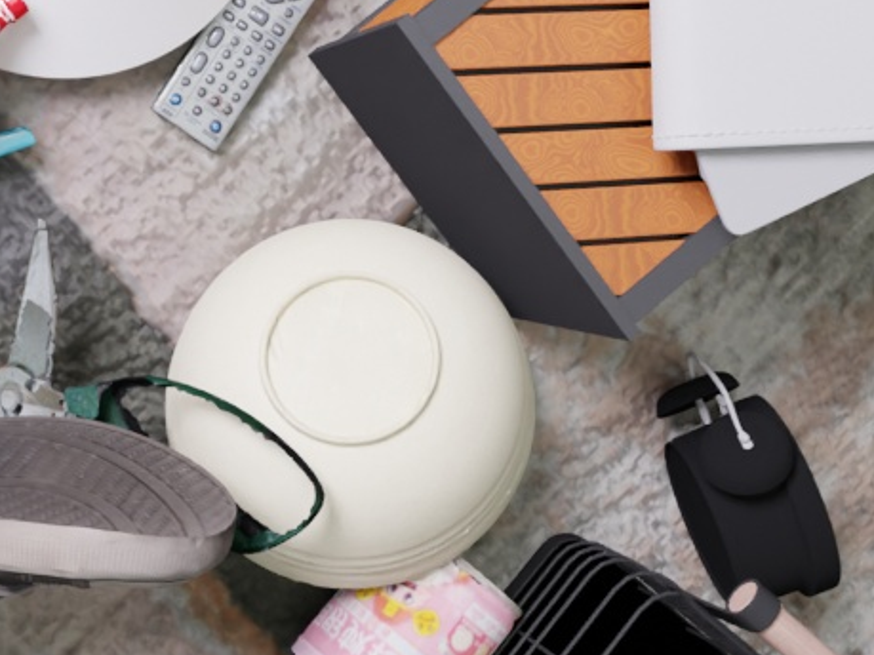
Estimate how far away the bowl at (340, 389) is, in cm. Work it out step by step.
Endpoints: (163, 402), (536, 402)
True span ≈ 14.4 cm
Span in pixels = 536 - 163 = 373 px
Focal length ≈ 1750 px
Depth = focal length * true span / span in pixels = 1750 * 14.4 / 373 = 67.6 cm
